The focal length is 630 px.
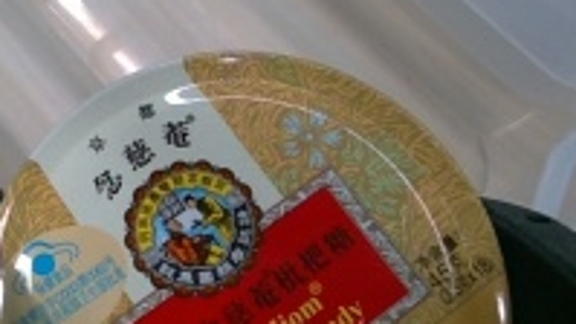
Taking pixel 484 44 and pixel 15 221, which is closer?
pixel 15 221

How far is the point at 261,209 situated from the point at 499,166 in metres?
0.203

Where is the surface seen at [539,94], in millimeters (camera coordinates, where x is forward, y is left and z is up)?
(275, -98, 27)

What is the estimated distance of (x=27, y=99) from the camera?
8.84 inches

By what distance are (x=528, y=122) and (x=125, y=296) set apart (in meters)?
0.231

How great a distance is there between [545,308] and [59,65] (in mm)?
200

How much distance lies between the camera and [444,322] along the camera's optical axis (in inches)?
2.92

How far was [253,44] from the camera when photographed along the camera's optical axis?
0.254 meters

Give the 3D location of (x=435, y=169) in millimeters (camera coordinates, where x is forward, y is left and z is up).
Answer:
(79, -17, -1)

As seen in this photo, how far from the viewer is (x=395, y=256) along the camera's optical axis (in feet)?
0.247

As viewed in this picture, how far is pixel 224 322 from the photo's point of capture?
0.070 m

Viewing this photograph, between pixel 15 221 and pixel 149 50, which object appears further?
pixel 149 50

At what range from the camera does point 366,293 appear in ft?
0.241

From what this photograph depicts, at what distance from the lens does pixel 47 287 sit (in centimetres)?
6.7

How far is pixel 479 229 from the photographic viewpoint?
7.8cm

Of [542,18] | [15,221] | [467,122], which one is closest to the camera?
[15,221]

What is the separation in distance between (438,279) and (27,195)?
4.8 centimetres

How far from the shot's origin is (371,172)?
77 mm

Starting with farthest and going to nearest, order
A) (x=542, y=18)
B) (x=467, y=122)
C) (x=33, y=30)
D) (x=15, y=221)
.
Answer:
(x=542, y=18), (x=467, y=122), (x=33, y=30), (x=15, y=221)

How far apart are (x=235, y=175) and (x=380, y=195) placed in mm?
17

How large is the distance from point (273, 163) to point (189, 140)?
1.0cm

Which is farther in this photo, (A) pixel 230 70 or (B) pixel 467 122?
(B) pixel 467 122

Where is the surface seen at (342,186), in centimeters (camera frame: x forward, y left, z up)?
(7.6, -0.6, -0.3)
